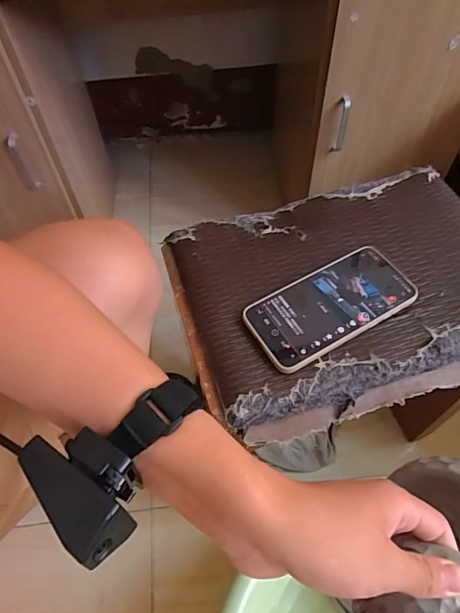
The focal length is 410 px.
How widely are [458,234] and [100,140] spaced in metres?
1.149

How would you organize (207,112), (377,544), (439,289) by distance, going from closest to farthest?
(377,544), (439,289), (207,112)

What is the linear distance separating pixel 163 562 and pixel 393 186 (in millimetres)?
659

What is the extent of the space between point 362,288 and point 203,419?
0.802 ft

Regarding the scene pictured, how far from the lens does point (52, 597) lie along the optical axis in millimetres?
636

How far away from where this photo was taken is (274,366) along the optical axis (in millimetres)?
375

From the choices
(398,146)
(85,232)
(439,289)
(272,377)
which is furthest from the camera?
(398,146)

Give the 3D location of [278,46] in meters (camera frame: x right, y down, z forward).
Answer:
(0.132, -0.710, 1.115)

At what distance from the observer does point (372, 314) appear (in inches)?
15.60

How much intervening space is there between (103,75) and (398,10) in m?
0.876

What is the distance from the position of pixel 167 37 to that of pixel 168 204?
1.384 ft

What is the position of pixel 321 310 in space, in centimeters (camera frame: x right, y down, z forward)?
(8.9, 0.4, 39.8)

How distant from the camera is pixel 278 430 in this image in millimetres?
377

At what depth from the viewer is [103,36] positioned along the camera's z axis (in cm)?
105.5

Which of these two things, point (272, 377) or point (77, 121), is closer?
point (272, 377)

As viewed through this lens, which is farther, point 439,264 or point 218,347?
point 439,264

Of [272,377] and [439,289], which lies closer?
[272,377]

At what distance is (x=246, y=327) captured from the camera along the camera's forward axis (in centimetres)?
39.6

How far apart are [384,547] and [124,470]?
140 mm

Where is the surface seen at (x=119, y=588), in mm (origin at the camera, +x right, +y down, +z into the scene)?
(-172, 440, 637)

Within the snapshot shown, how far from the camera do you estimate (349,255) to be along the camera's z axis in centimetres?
43.6

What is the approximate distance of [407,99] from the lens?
746 millimetres

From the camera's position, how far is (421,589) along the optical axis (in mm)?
220
